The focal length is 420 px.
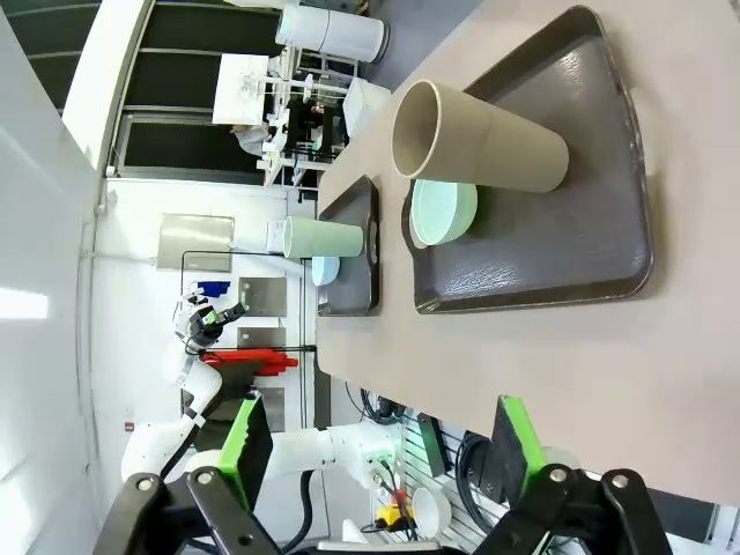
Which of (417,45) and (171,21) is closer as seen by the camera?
(417,45)

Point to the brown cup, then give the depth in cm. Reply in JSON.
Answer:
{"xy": [486, 143], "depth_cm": 32.1}

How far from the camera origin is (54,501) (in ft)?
7.144

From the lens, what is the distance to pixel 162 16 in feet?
10.976

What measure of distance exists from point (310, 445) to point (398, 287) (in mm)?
494

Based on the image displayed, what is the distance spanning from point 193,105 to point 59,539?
4.023 metres

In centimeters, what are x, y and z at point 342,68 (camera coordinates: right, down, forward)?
(-29.7, -194.2, 336.8)

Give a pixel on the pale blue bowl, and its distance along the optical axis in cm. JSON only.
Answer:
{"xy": [326, 269], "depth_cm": 96.8}

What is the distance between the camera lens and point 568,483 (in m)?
0.086

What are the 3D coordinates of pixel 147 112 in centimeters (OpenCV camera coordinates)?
(-222.4, -170.2, 341.1)

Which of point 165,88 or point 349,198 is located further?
point 165,88

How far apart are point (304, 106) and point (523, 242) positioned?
297.0 cm

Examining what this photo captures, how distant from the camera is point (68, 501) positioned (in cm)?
241.8

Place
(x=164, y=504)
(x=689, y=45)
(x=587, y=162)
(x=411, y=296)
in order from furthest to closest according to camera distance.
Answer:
(x=411, y=296) > (x=587, y=162) > (x=689, y=45) > (x=164, y=504)

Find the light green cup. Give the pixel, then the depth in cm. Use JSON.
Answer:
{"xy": [324, 239], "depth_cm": 83.8}

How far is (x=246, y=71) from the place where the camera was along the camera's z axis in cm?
280.2

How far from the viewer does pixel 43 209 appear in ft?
7.513

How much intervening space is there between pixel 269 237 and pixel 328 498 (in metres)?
2.795

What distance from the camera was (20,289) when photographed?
2.038m

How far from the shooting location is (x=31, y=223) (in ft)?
7.064

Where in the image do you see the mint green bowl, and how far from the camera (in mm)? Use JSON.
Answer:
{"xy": [445, 214], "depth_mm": 504}
